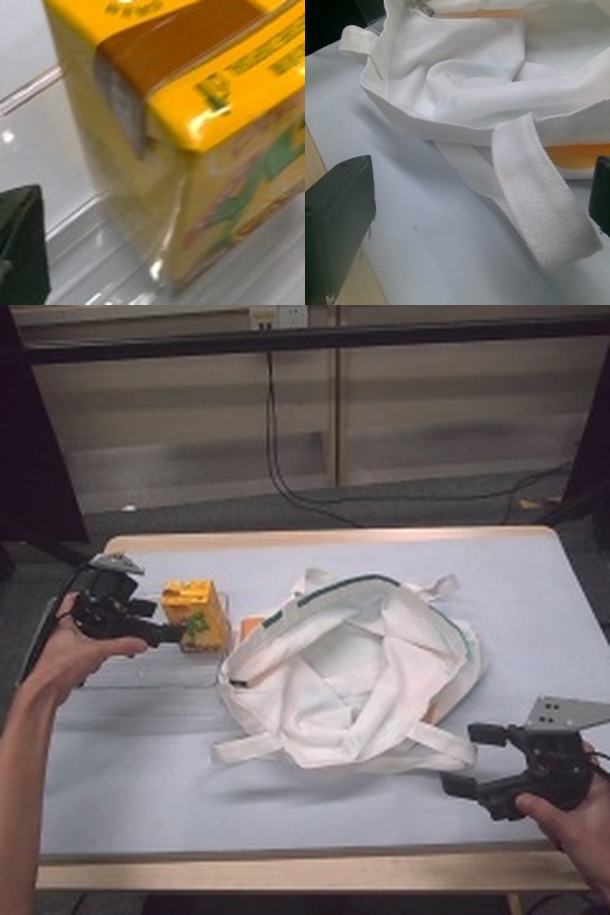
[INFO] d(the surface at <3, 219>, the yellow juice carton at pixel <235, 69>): 4.5 centimetres
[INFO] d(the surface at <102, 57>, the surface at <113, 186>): 4.2 centimetres
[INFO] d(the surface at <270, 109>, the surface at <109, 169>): 4.1 centimetres
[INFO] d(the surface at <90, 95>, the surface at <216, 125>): 2.1 centimetres
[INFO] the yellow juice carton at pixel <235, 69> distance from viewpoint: 7.8 centimetres
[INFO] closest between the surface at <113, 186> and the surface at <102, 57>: the surface at <102, 57>
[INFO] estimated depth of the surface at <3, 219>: 8.5 centimetres
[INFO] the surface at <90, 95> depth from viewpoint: 8.2 centimetres
